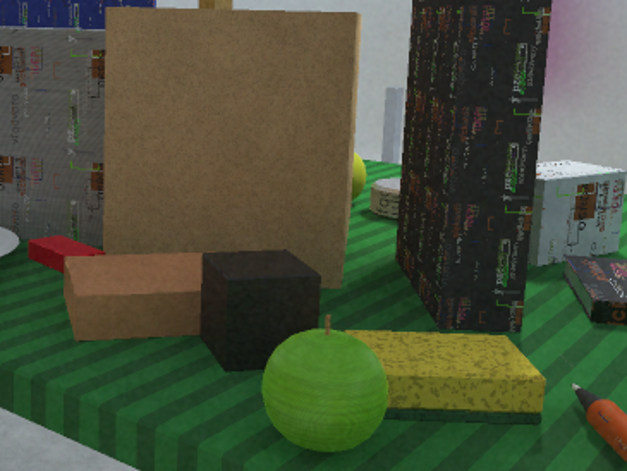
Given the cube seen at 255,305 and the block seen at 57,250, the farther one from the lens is the block.
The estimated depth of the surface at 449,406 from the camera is 510 mm.
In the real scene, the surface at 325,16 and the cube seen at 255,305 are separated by 257 mm, point to point.
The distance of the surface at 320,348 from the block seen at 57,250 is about 360 mm.
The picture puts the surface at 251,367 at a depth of 559 mm.
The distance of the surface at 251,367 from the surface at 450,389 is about 122 mm.
